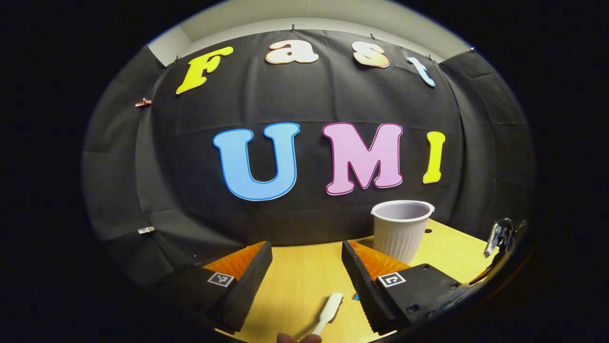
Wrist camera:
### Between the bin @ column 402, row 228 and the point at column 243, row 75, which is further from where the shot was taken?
point at column 243, row 75

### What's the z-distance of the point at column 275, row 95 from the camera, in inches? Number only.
19.7

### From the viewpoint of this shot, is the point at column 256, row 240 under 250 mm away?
nope

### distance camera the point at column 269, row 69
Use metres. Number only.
0.470

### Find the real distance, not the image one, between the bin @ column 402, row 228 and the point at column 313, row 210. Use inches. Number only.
13.8

